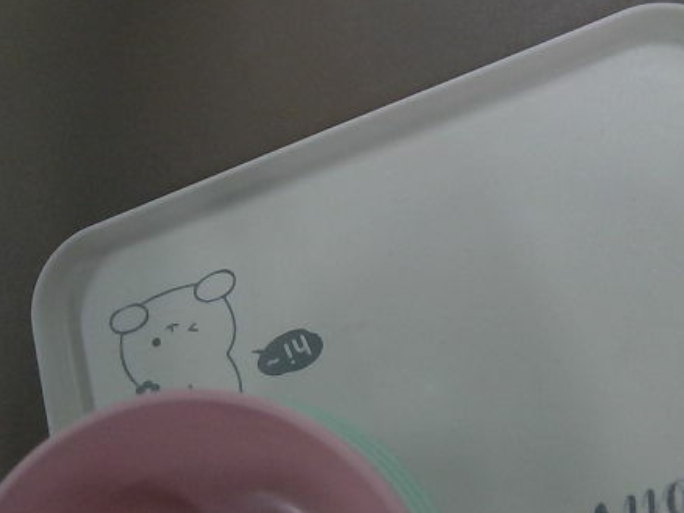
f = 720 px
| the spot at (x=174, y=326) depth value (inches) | 12.2 |
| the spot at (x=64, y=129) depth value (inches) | 13.8 |
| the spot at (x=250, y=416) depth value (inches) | 7.6 |
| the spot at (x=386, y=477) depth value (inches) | 10.6 |
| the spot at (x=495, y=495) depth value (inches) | 10.2 |
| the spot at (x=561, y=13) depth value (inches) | 11.6 |
